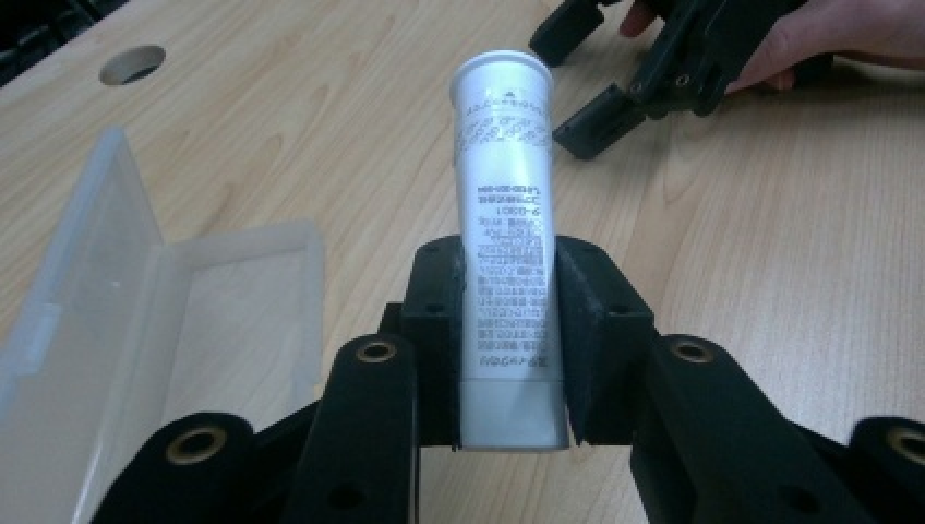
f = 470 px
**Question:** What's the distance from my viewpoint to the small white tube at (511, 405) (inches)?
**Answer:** 3.3

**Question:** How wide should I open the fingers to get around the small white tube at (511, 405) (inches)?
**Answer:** 0.7

